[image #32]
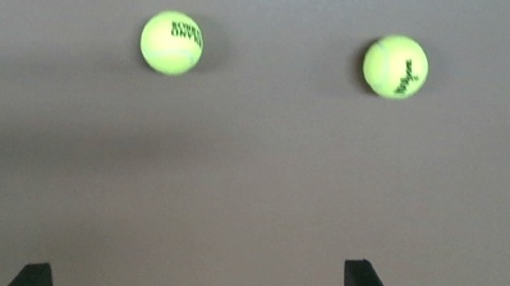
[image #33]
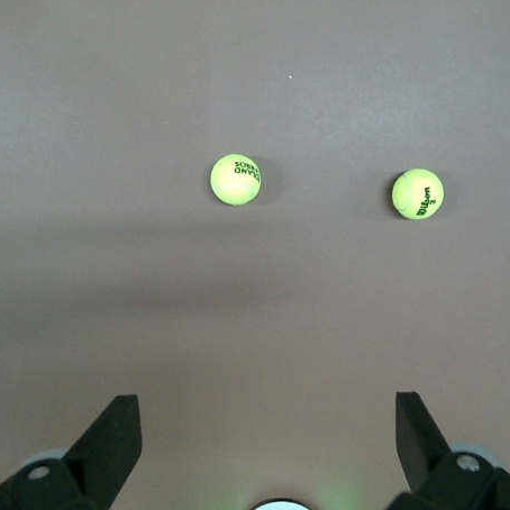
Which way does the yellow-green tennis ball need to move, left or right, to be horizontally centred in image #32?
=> right
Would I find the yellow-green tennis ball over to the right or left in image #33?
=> right
